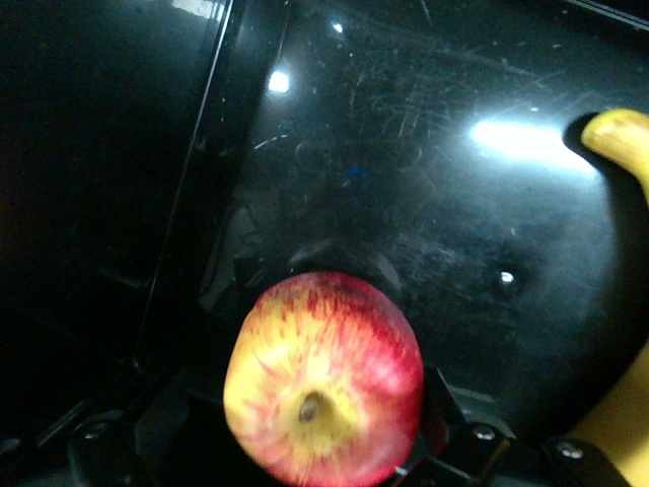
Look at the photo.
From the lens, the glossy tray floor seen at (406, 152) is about 162 mm away.
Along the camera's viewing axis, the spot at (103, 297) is 149 mm out.
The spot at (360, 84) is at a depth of 158 mm.
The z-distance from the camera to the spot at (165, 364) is 195 mm.
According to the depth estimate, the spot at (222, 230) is 177 mm from the camera.
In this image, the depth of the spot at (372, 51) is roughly 155 mm.
